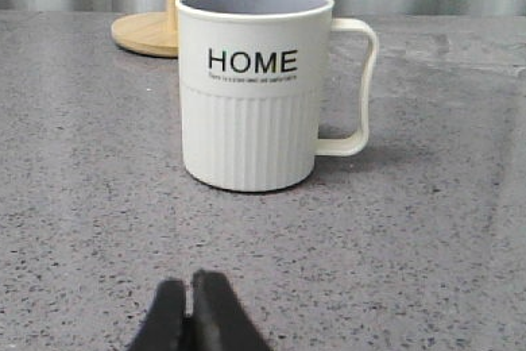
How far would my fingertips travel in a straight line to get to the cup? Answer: approximately 21.3 cm
